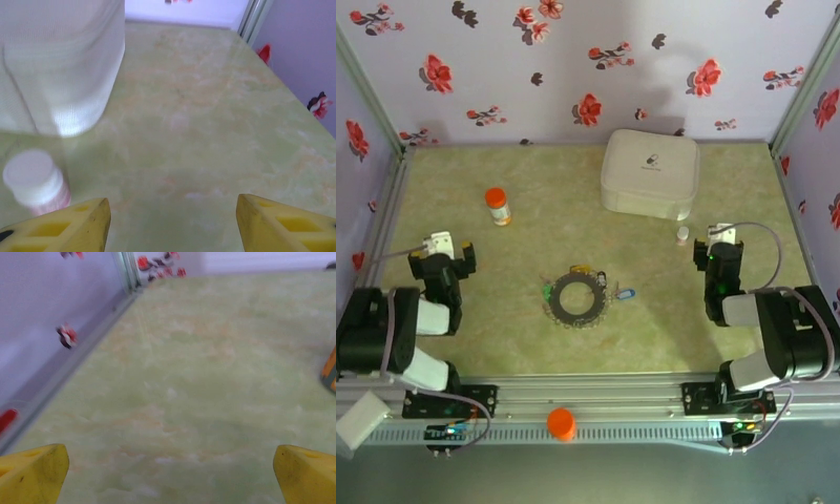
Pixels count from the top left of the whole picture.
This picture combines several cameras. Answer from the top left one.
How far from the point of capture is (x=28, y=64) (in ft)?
0.450

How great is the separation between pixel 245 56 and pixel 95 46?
0.983 ft

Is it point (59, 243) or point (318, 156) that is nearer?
point (59, 243)

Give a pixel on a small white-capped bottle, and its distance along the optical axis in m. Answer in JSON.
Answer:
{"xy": [33, 181], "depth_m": 0.112}

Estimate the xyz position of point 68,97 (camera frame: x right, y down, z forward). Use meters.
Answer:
(-0.083, -0.023, 0.167)

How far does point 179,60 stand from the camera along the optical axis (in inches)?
12.97

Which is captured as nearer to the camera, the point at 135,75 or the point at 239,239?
the point at 239,239

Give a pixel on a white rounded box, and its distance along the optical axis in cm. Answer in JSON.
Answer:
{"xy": [58, 63], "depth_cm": 14.4}

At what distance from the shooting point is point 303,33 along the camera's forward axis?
356mm

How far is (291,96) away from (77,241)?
338mm

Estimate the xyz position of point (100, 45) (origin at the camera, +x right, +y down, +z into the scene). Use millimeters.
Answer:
(-61, -71, 177)

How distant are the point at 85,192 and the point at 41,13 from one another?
5.82 inches

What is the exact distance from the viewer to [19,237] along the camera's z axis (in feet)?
0.200

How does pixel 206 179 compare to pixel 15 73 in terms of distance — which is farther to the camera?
pixel 206 179

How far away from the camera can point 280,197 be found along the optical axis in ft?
0.619

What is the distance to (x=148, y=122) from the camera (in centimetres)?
22.6

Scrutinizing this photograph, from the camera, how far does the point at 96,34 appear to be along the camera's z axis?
6.44 inches

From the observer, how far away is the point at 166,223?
6.17 inches

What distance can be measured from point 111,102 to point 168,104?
68 mm
